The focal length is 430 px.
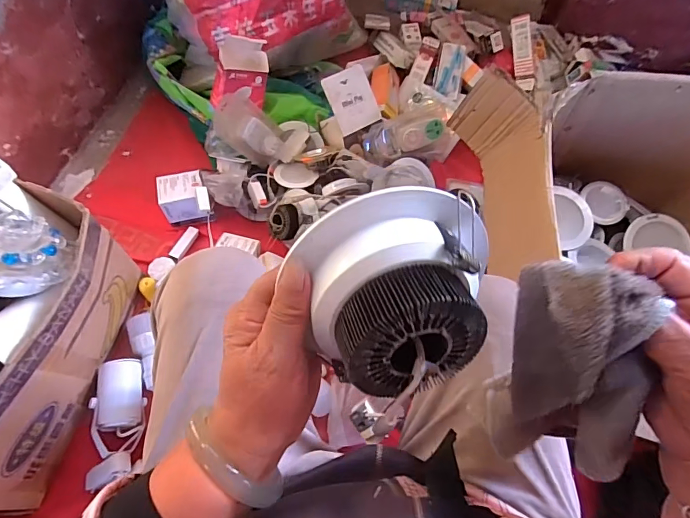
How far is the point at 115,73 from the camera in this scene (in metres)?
1.090

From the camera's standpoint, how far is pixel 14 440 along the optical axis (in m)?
0.611

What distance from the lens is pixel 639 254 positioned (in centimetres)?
23.4

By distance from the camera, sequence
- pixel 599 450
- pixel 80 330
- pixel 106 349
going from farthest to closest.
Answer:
1. pixel 106 349
2. pixel 80 330
3. pixel 599 450

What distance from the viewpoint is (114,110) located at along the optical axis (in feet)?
3.638

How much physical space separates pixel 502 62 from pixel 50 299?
3.893 feet

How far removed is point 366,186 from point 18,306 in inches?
25.37

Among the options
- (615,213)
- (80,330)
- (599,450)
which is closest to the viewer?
(599,450)

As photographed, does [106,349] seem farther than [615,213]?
No

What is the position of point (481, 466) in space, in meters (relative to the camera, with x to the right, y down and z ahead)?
(0.126, 0.190, 0.394)

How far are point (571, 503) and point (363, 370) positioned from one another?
11.81 inches

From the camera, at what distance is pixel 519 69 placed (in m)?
1.149

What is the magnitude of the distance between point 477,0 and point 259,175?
1014mm

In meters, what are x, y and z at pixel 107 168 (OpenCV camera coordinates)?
(-0.568, -0.216, 1.026)

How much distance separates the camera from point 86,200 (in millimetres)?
976

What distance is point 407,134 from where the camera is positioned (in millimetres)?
950

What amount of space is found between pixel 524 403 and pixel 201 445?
199 mm

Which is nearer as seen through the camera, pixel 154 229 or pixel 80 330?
pixel 80 330

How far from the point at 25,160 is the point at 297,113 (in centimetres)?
58.3

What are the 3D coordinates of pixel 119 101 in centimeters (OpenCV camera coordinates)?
(-59.0, -41.2, 112.0)

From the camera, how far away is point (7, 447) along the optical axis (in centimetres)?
60.3

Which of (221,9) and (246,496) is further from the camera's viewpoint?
(221,9)

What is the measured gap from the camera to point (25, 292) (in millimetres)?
587
